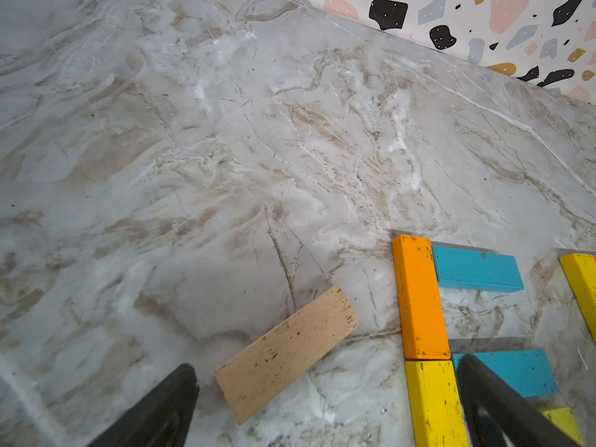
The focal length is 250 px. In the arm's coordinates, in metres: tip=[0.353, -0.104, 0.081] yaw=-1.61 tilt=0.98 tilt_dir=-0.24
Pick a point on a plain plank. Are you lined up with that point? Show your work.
Plain plank: at (258, 373)
Spot straight below the gripper: (289, 373)
Offset right in the image ≈ -0.017 m
Offset up in the image ≈ 0.000 m
Image right, in the arm's axes = (cos(yaw), sin(yaw)) = (cos(-1.61), sin(-1.61)) = (-0.039, -0.999)
Image up, in the arm's axes = (-sin(yaw), cos(yaw)) = (0.999, -0.039)
Move = offset right × image right + offset up × image up = -0.017 × (-0.039, -0.999) + 0.000 × (0.999, -0.039) = (0.001, 0.017) m
Goal = tip + move = (0.353, -0.104) + (0.001, 0.017) = (0.354, -0.087) m
Distance to move = √(0.001² + 0.017²) = 0.017 m
Lined up (within 0.02 m)? 0.017 < 0.02, so yes
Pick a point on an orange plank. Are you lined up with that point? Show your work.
Orange plank: at (424, 336)
Spot straight below the gripper: (289, 373)
Offset right in the image ≈ 0.094 m
Offset up in the image ≈ 0.022 m
Image right, in the arm's axes = (cos(yaw), sin(yaw)) = (cos(-1.61), sin(-1.61)) = (-0.039, -0.999)
Image up, in the arm's axes = (-sin(yaw), cos(yaw)) = (0.999, -0.039)
Move = offset right × image right + offset up × image up = 0.094 × (-0.039, -0.999) + 0.022 × (0.999, -0.039) = (0.018, -0.095) m
Goal = tip + move = (0.353, -0.104) + (0.018, -0.095) = (0.371, -0.199) m
Distance to move = √(0.018² + (-0.095)²) = 0.097 m
Lined up (within 0.02 m)? 0.097 ≥ 0.02, so no
